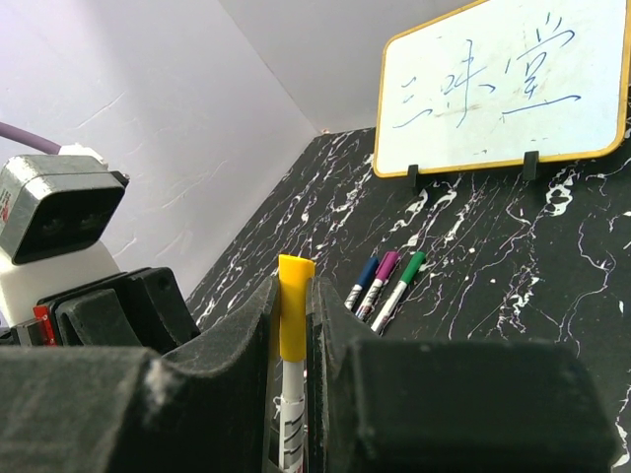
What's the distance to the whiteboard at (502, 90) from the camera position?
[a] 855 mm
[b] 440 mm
b
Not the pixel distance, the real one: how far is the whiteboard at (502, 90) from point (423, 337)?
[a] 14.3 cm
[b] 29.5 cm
b
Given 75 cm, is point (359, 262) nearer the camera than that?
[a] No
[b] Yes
b
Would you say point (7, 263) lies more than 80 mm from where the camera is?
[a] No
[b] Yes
b
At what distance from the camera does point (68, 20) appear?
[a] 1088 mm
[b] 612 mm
b
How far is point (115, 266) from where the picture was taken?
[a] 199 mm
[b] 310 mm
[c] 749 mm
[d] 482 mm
a
